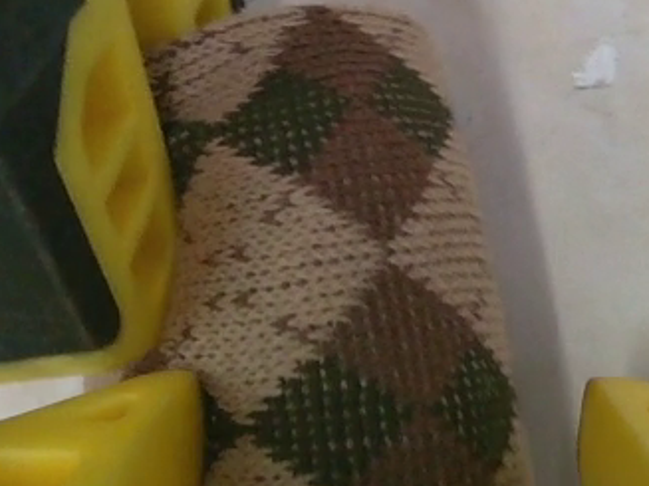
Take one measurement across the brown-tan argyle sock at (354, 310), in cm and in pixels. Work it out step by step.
Actual span: about 4.1 cm
Endpoints: (159, 345), (495, 286)
Apparent span = sqrt((495 - 159)^2 + (345 - 286)^2) = 341 px
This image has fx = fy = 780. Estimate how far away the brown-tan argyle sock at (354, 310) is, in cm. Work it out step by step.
Depth = focal length * actual span / apparent span = 780 * 4.1 / 341 = 9.4 cm
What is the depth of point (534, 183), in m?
0.123
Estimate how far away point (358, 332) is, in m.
0.088
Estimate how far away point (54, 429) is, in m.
0.074
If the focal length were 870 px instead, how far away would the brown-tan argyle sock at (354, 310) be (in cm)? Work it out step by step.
Depth = focal length * actual span / apparent span = 870 * 4.1 / 341 = 10.5 cm
